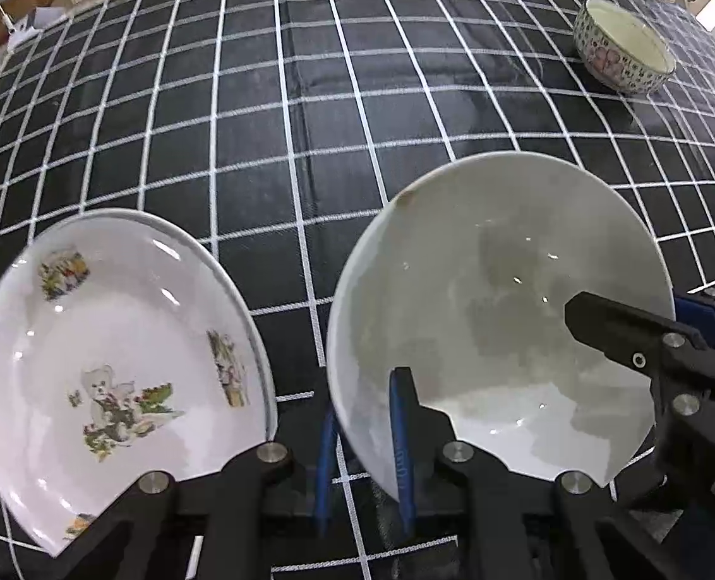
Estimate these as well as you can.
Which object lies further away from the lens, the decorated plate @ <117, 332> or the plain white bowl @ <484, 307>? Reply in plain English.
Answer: The decorated plate is deeper.
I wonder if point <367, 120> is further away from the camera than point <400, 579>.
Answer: yep
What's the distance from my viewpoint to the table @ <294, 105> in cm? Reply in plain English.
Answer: Estimated at 23.9 centimetres.
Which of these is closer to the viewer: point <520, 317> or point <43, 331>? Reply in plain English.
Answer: Closer: point <520, 317>
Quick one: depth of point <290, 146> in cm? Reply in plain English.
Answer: Somewhere near 22.9 centimetres.
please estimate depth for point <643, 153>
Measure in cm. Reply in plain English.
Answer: Point <643, 153> sits about 25.0 centimetres away.
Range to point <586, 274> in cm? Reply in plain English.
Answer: Depth: 12.5 centimetres.
